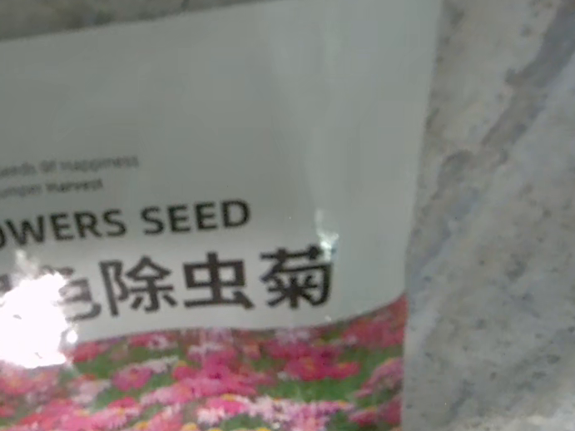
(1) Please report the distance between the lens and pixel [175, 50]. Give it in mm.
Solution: 64 mm
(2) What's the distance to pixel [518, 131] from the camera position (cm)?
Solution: 8.4 cm
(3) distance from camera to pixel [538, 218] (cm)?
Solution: 9.2 cm
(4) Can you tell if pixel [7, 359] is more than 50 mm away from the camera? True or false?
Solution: True
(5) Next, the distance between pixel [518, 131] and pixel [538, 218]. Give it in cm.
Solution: 1.4 cm
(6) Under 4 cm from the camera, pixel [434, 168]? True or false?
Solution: False
